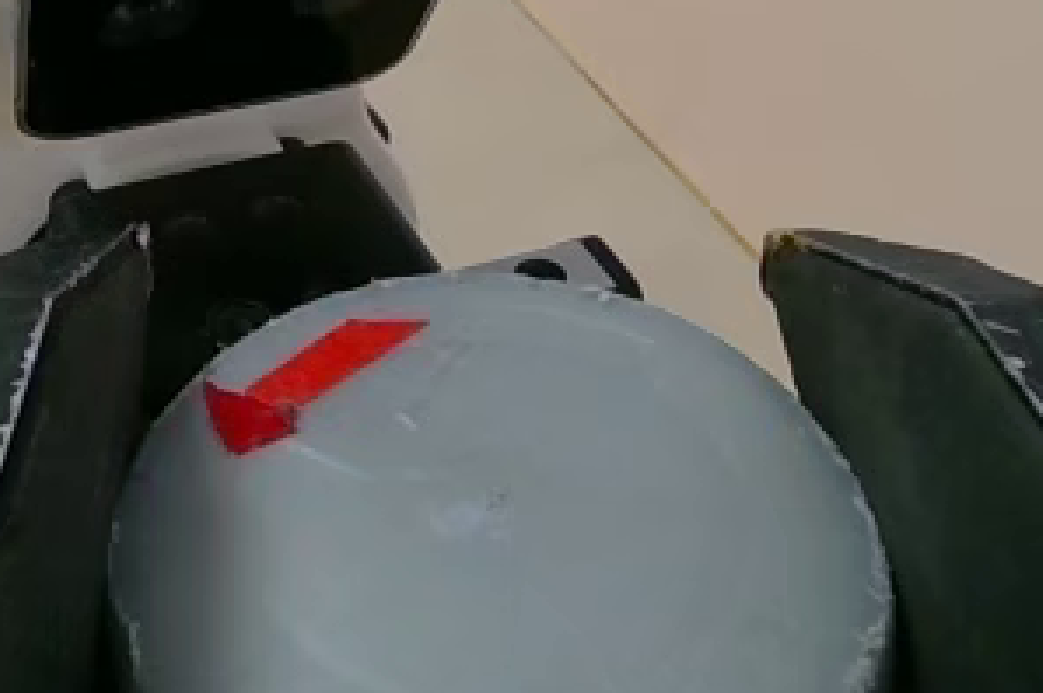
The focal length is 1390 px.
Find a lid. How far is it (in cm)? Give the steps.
Position in the image: (498, 589)
Opposite edges: (108, 568), (889, 633)
Apparent size = √((889 - 108)² + (633 - 568)²) = 784 px
Physical size ≈ 4.4 cm
Distance from the camera = focal length × physical size / apparent size = 1390 × 4.4 / 784 = 7.8 cm
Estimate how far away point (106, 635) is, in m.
0.080
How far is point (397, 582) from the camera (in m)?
0.077
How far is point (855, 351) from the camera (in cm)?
9.0
